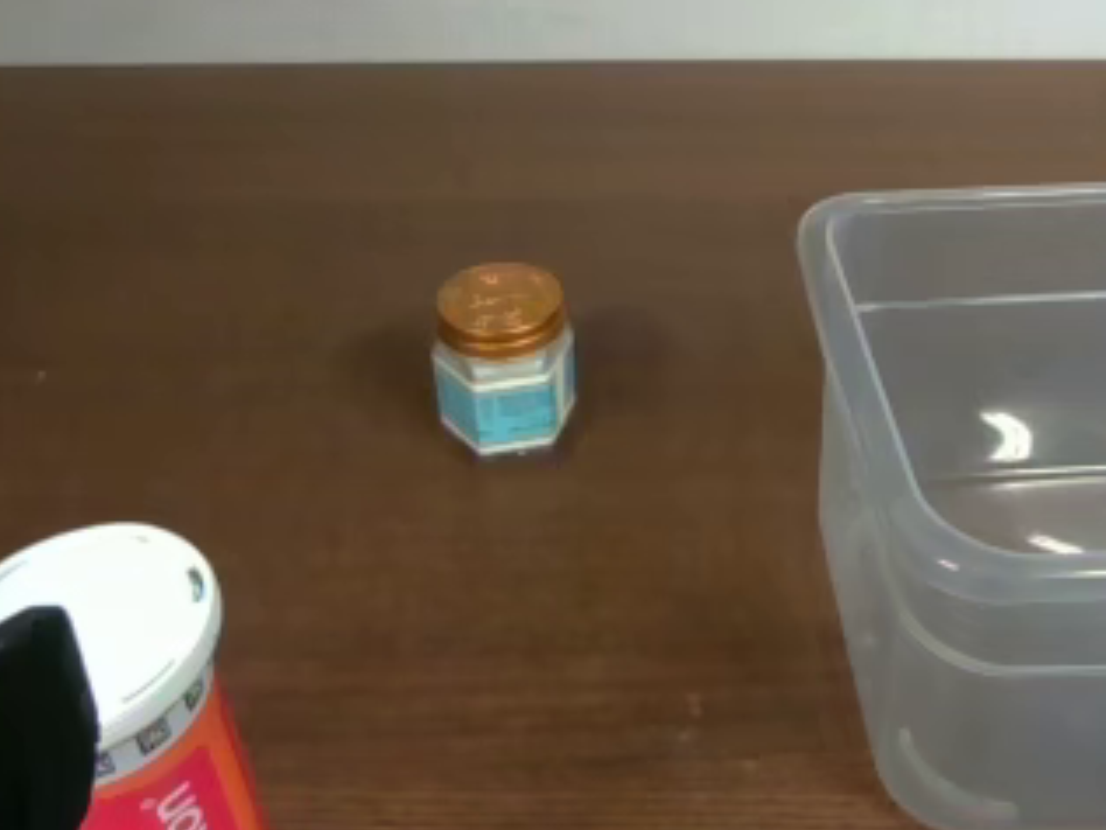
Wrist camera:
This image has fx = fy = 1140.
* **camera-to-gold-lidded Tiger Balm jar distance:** 13 inches
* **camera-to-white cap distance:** 6 inches
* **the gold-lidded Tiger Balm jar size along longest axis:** 2 inches
